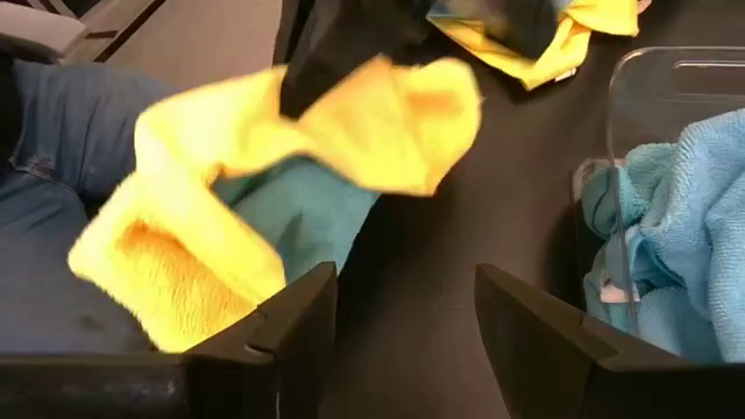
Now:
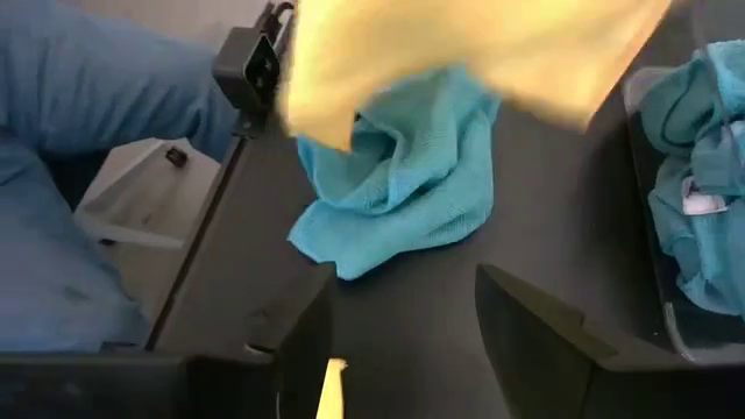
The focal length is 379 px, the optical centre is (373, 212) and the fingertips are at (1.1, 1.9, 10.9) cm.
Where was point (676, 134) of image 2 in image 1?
[601, 225]
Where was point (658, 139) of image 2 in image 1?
[591, 227]
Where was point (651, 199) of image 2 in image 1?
[585, 282]
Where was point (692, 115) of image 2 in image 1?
[608, 212]
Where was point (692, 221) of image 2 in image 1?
[609, 308]
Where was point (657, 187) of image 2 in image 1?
[592, 271]
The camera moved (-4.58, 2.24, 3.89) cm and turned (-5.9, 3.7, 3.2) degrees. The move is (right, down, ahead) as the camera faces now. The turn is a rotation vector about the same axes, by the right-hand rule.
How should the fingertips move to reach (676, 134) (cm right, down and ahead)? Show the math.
In image 1: (601, 225)
Lens distortion: small
Without the rotation = (601, 225) rotated by (5.9, -3.7, -3.2) degrees = (569, 174)
Disparity in x = 569 - 676 = -107 px
Pixels from centre = 569 - 373 = 196 px
Depth = (focal length · move right - pixels from centre · move ahead) / disparity = (379 · (-4.58) - 196 · 3.89) / (-107) = (-1735.82 - 762.44) / (-107) = -2498.26 / (-107) = 23.3 cm
Right of the camera ≈ 18.9 cm
Down from the camera ≈ -4.9 cm
Offset = (right, down, depth) - fingertips = (18.9, -4.9, 23.3) - (1.1, 1.9, 10.9) = (17.8, -6.8, 12.4) cm
Would closing now pinch that exact spot? no
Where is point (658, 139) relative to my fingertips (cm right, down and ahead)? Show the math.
In image 1: (591, 227)
Lens distortion: small
Without the rotation = (591, 227) rotated by (5.9, -3.7, -3.2) degrees = (560, 177)
Disparity in x = 560 - 658 = -98 px
Pixels from centre = 560 - 373 = 187 px
Depth = (focal length · move right - pixels from centre · move ahead) / disparity = (379 · (-4.58) - 187 · 3.89) / (-98) = (-1735.82 - 727.43) / (-98) = -2463.25 / (-98) = 25.1 cm
Right of the camera ≈ 19.1 cm
Down from the camera ≈ -4.9 cm
Offset = (right, down, depth) - fingertips = (19.1, -4.9, 25.1) - (1.1, 1.9, 10.9) = (18.0, -6.8, 14.2) cm
Would closing now pinch that exact spot? no
